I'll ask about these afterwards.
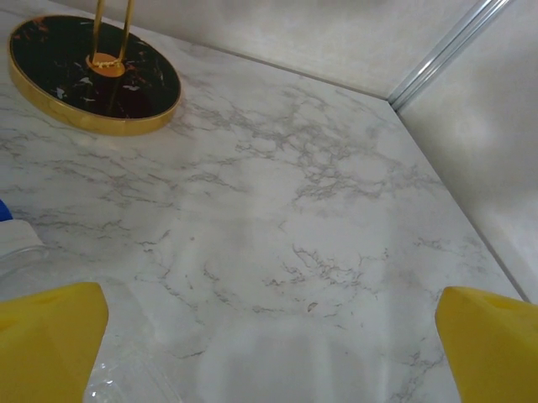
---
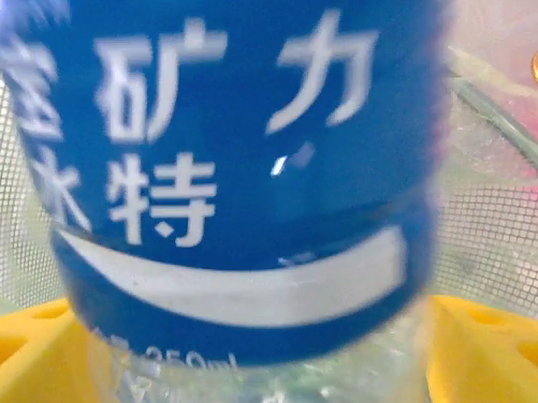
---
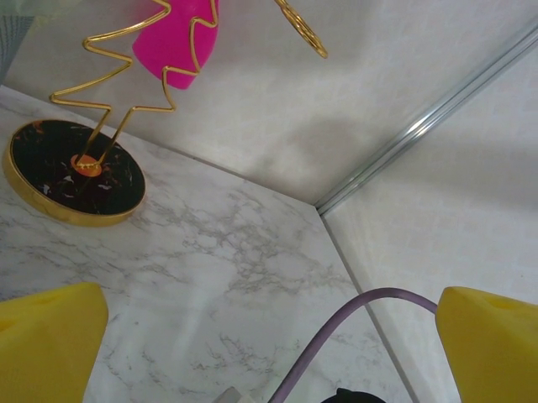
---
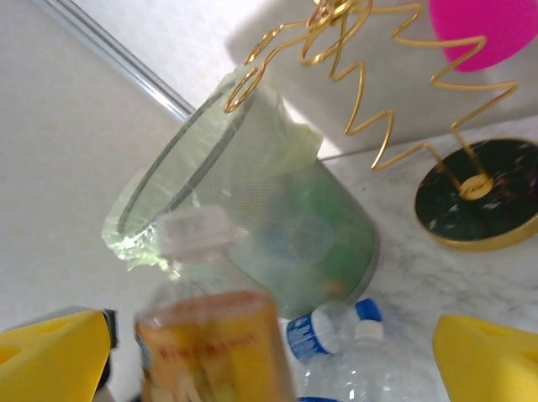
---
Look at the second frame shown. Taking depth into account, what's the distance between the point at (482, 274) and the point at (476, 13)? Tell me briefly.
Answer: Straight line: 19.5 centimetres.
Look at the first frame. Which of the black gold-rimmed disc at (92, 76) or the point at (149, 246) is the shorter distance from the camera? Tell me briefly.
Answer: The point at (149, 246), I think.
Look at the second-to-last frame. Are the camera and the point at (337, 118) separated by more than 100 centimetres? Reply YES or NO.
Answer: NO
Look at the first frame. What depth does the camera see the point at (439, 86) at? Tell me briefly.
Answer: Looks like 68.4 centimetres.
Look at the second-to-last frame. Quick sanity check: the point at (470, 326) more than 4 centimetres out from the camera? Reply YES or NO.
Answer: YES
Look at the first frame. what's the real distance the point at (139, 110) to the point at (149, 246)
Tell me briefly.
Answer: Around 13.7 centimetres.
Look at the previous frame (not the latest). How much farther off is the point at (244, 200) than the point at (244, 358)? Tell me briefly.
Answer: Around 24.0 centimetres, I think.
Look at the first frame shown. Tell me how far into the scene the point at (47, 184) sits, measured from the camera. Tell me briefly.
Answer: Somewhere near 25.1 centimetres.
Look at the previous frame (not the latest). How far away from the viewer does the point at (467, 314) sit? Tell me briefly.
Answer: 8.1 centimetres from the camera.
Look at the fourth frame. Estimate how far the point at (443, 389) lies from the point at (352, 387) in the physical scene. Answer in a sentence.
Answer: I'd say 10.2 centimetres.
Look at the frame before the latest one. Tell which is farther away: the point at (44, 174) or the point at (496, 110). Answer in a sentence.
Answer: The point at (496, 110) is further.
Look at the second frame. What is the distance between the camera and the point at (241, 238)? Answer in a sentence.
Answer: I'd say 6.1 centimetres.
